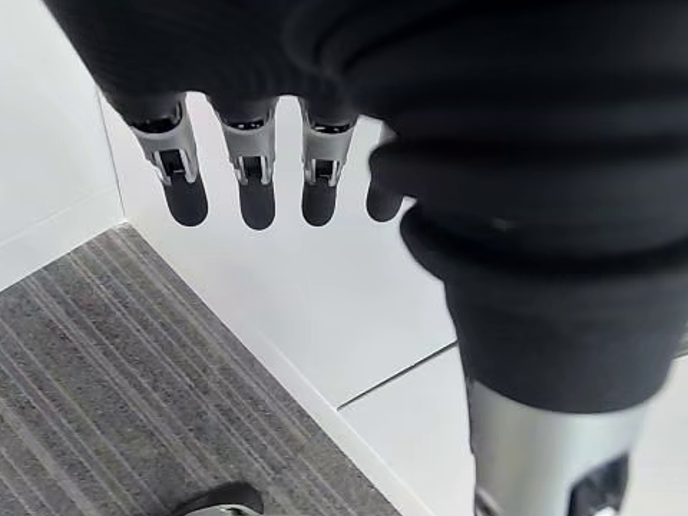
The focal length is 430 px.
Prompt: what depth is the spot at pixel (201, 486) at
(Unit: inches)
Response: 23.8 in or so.

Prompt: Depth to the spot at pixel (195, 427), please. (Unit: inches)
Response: I'd say 24.9 in.

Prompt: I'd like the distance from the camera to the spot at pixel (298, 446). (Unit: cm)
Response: 65.5 cm.

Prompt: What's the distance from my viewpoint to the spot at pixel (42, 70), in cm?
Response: Maybe 37.8 cm.

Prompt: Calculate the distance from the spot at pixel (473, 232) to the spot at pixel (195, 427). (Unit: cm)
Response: 66.9 cm

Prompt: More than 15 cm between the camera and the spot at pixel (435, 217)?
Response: no

